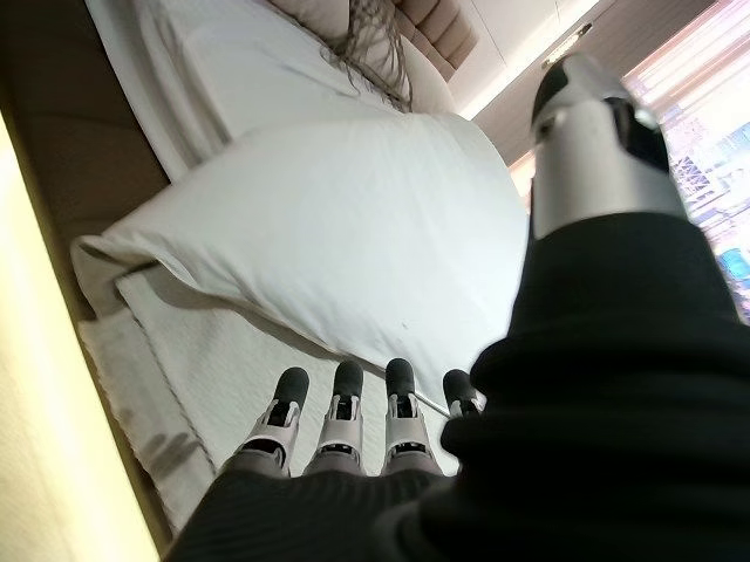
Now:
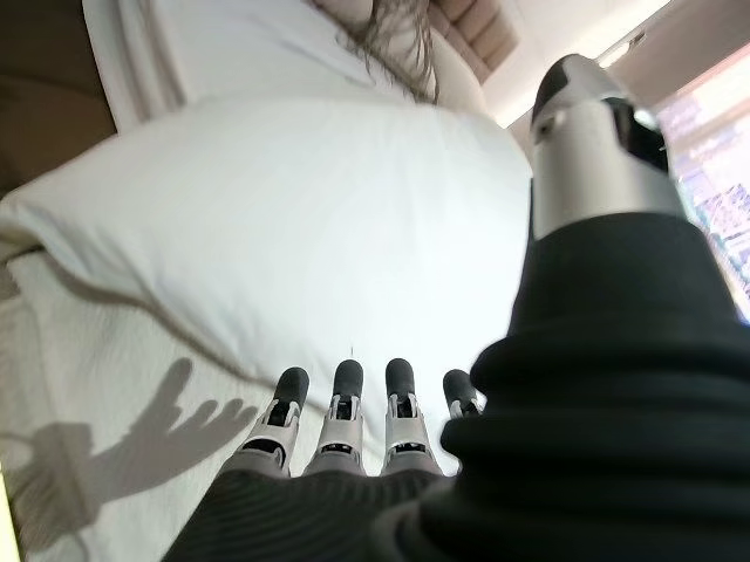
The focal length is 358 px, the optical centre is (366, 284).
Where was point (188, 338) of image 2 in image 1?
[275, 329]
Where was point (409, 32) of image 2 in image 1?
[383, 41]
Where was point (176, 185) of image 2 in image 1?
[251, 209]
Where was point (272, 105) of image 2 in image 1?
[305, 134]
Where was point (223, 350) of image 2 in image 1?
[305, 335]
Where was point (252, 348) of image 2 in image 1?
[327, 331]
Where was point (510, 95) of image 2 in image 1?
[473, 89]
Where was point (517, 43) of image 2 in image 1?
[477, 41]
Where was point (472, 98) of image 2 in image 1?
[442, 97]
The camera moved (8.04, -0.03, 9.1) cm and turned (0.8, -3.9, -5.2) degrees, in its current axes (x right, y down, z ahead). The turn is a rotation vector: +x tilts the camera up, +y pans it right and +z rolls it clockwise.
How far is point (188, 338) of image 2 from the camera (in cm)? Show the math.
Same point in image 1: (275, 329)
Lens distortion: small
With the camera's turn undone = (275, 329) rotated by (-0.8, 3.9, 5.2) degrees = (297, 326)
Shift in x = 297 - 188 = 109 px
Pixels from centre = 297 - 366 = -69 px
Depth = (focal length · move right - pixels from centre · move ahead) / shift = (358 · 8.04 - (-69) · 9.1) / 109 = (2878.32 - (-627.9)) / 109 = 3506.22 / 109 = 32.2 cm
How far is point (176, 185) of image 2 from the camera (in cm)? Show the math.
Same point in image 1: (251, 209)
Lens distortion: small
With the camera's turn undone = (251, 209) rotated by (-0.8, 3.9, 5.2) degrees = (284, 207)
Shift in x = 284 - 176 = 108 px
Pixels from centre = 284 - 366 = -82 px
Depth = (focal length · move right - pixels from centre · move ahead) / shift = (358 · 8.04 - (-82) · 9.1) / 108 = (2878.32 - (-746.2)) / 108 = 3624.52 / 108 = 33.6 cm
